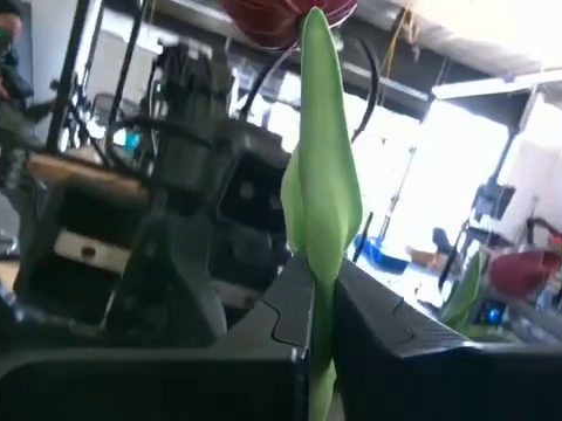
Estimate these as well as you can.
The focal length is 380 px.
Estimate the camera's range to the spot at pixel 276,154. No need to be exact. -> About 11in
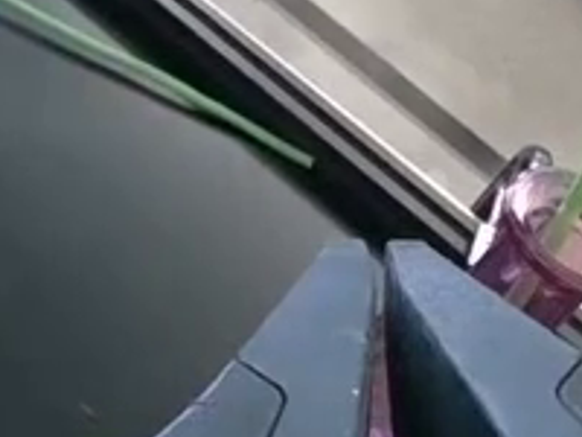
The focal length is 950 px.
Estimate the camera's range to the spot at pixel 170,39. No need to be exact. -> About 16in
